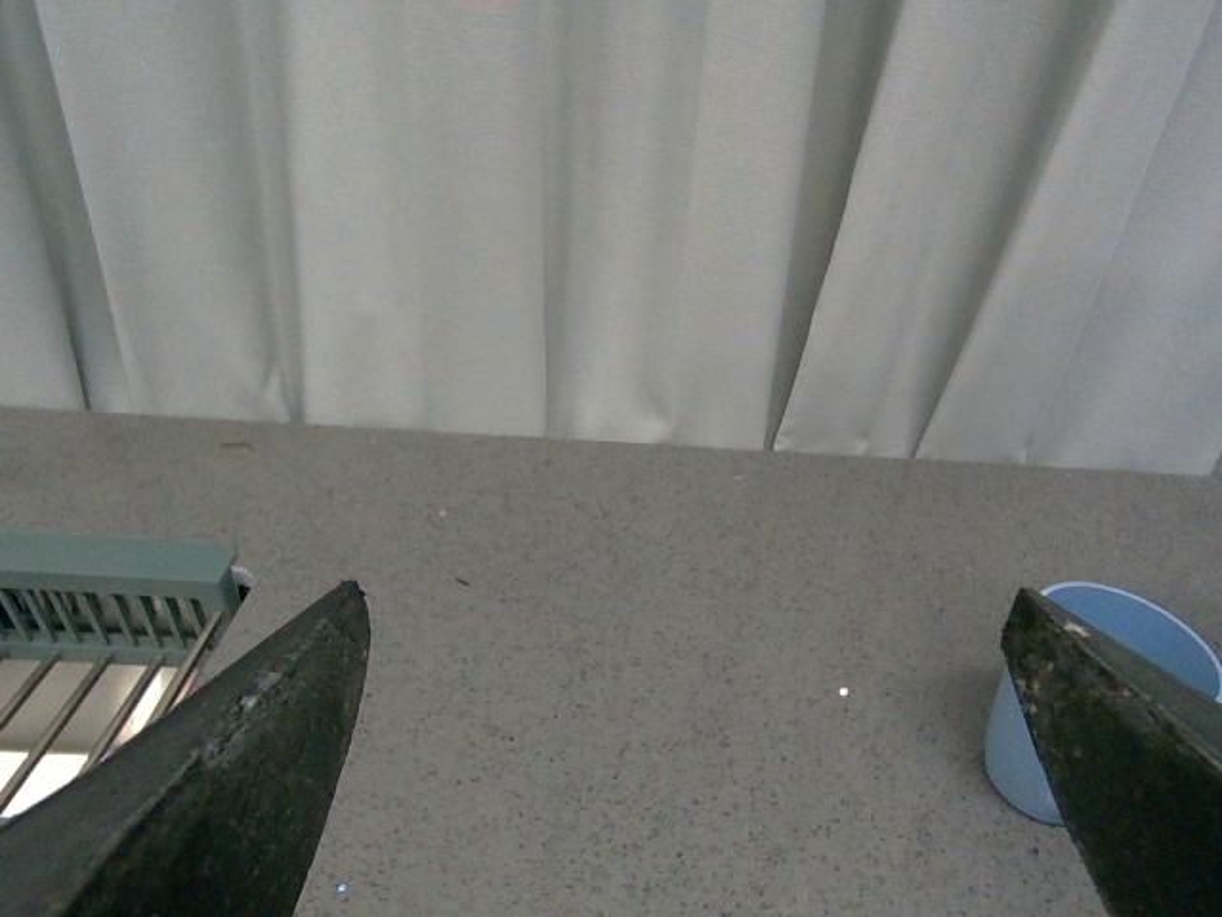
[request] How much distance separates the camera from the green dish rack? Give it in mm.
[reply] 487 mm
